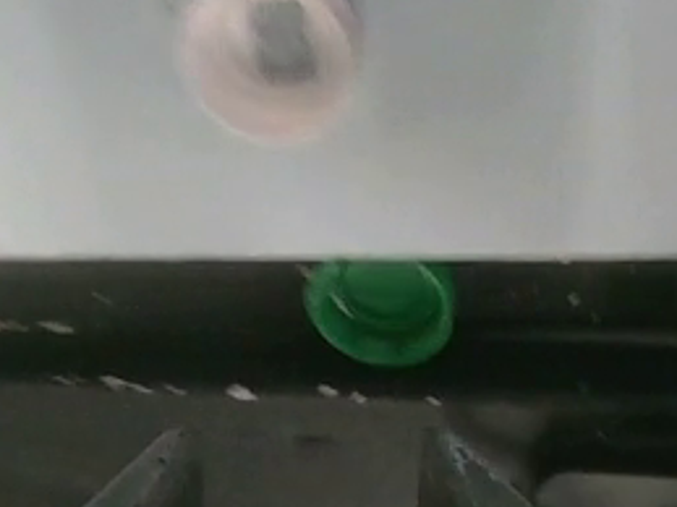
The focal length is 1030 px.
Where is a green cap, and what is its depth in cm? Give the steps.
Pixel: (385, 312)
Opposite edges: (309, 313), (453, 313)
Apparent span = 453 − 309 = 144 px
True span ≈ 3.1 cm
Distance from the camera = focal length × true span ÷ apparent span = 1030 × 3.1 ÷ 144 = 22.2 cm
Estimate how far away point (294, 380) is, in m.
0.23
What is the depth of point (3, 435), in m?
0.26
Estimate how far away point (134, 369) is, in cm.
24.2
